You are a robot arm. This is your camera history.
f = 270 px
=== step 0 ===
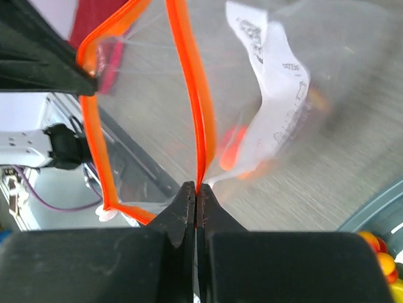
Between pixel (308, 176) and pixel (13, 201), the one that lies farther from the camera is pixel (13, 201).
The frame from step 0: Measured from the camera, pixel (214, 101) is 46.7 cm away.
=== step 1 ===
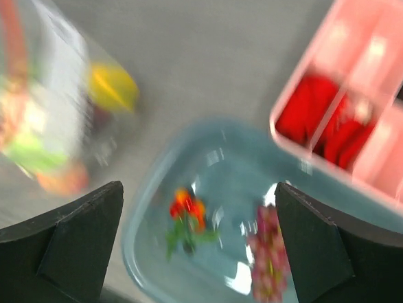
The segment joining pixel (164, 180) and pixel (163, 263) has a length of 13.4 cm.
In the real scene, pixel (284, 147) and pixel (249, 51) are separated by 18.7 cm, point to point.
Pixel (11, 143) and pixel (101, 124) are 16.5 cm apart.
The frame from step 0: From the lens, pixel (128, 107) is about 60.1 cm away.
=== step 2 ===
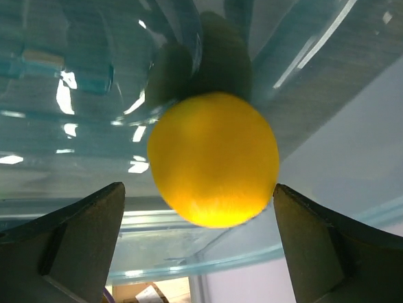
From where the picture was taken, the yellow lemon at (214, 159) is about 12.0 cm away.
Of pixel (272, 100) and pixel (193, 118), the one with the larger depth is pixel (272, 100).
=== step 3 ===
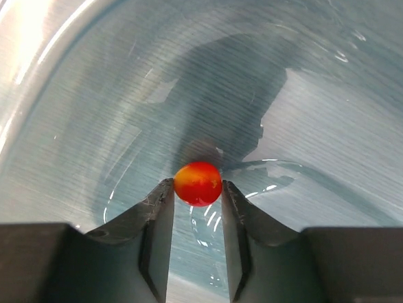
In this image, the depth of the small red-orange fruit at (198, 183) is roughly 13.9 cm.
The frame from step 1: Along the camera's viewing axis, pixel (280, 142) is 32.0 cm out.
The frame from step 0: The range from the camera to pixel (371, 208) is 31.7 cm.
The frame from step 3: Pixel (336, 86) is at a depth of 12.6 cm.
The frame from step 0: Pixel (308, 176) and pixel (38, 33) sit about 34.7 cm from each other.
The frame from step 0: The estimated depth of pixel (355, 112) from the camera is 34.2 cm.
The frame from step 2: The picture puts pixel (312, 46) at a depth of 13.2 cm.
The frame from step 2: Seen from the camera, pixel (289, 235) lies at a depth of 11.9 cm.
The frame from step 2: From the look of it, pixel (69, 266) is 8.7 cm from the camera.
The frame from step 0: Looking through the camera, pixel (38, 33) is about 17.5 cm away.
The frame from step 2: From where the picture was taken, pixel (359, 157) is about 21.8 cm away.
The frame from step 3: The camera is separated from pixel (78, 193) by 17.4 cm.
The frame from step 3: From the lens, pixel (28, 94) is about 14.1 cm away.
